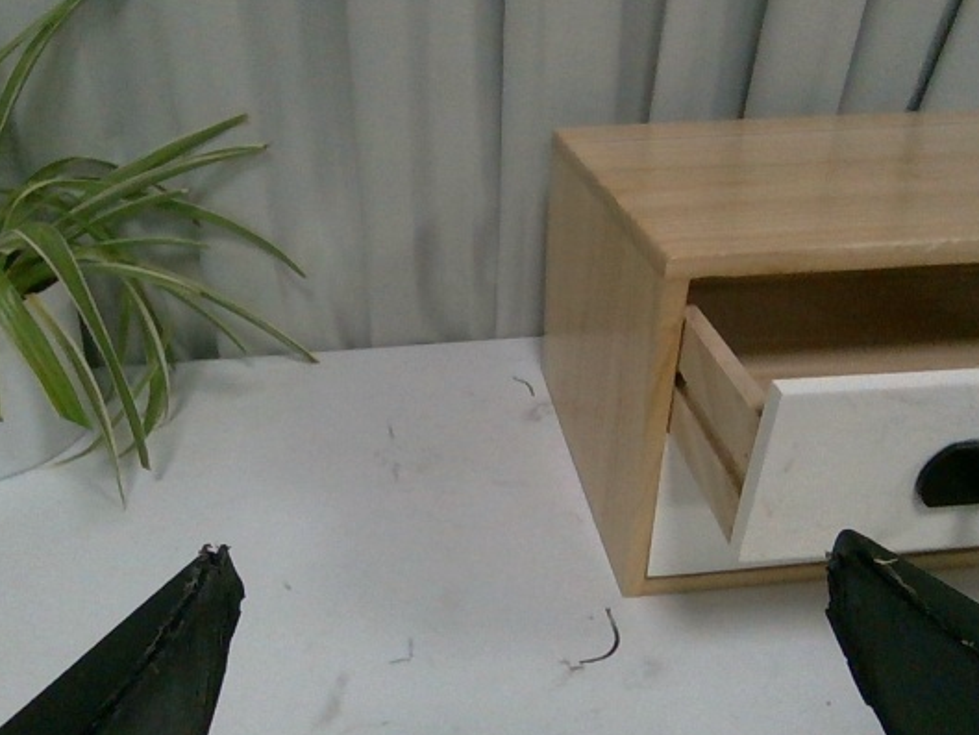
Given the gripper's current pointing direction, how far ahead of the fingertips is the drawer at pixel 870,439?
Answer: I'd say 13.6cm.
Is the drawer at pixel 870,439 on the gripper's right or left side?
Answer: Right, no doubt.
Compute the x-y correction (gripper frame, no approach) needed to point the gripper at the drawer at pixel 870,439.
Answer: It's 14.1cm right and 7.6cm down.
